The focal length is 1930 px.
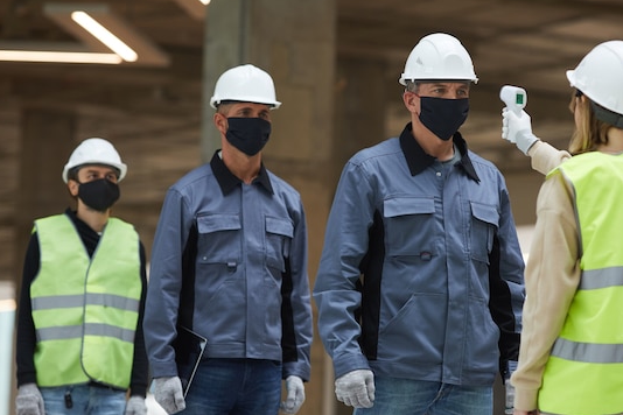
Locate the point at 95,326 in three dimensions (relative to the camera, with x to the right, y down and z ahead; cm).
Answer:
(-88, 49, 783)

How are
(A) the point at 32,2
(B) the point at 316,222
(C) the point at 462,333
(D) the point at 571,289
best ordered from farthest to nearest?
(A) the point at 32,2
(B) the point at 316,222
(C) the point at 462,333
(D) the point at 571,289

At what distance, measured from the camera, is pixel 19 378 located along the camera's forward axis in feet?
25.1

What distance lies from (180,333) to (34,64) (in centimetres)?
1634

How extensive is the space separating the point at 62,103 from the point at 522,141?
21.4 m

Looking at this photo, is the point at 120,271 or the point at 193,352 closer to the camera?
the point at 193,352

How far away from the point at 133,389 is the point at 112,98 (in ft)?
62.3

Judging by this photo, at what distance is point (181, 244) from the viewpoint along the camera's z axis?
21.3 ft

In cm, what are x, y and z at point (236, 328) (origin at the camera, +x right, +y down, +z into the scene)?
(-25, 40, 643)

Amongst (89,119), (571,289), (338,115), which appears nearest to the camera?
(571,289)

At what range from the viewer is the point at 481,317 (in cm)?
576

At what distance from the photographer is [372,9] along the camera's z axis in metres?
20.4

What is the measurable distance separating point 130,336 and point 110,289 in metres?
0.21

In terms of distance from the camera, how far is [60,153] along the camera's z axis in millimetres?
26860

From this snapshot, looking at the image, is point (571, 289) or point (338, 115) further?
point (338, 115)

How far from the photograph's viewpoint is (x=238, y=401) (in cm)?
641

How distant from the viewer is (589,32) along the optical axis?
2130 cm

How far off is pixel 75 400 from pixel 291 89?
462 cm

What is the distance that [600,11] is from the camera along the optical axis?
19436mm

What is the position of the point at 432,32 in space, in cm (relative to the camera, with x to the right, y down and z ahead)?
(136, -198, 2170)

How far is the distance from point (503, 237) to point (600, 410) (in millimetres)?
1502

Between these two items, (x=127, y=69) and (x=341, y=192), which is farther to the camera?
(x=127, y=69)

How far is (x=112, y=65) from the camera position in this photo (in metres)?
22.8
